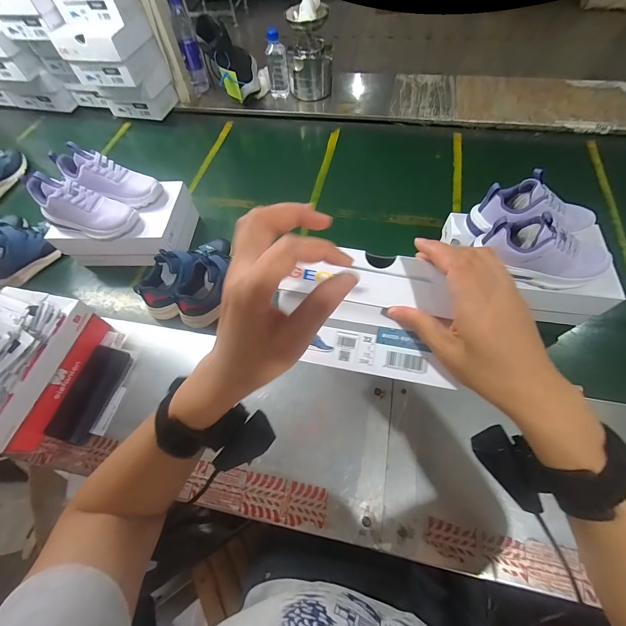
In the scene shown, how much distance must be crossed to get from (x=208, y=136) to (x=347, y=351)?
3.784 ft

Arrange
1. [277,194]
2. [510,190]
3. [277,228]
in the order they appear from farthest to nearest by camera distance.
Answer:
[277,194] → [510,190] → [277,228]

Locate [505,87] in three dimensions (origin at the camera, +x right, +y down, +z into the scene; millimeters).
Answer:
(596, -699, 925)

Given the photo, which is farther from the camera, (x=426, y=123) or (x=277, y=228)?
(x=426, y=123)

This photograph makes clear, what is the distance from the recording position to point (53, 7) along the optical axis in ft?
2.435

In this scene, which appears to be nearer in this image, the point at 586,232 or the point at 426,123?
the point at 586,232

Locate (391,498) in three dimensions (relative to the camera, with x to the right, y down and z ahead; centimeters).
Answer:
(11.4, 27.0, 43.3)

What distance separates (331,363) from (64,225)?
2.156 ft

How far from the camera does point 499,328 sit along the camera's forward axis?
21.5 centimetres

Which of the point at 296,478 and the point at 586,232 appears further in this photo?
the point at 586,232

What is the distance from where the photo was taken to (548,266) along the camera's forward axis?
472mm

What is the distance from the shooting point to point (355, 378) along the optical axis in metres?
0.511

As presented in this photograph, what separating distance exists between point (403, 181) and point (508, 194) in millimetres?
385

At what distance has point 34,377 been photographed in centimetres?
46.5

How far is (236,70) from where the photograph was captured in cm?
86.3

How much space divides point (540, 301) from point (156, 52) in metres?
1.195

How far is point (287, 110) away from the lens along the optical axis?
100.1 centimetres

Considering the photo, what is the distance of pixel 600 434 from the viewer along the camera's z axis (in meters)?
0.217

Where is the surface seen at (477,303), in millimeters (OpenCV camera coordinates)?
(119, -7, 215)

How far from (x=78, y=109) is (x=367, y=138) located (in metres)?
1.022

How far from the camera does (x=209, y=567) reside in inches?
20.52

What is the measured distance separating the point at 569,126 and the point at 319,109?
28.75 inches

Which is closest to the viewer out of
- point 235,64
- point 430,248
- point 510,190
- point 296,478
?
point 430,248
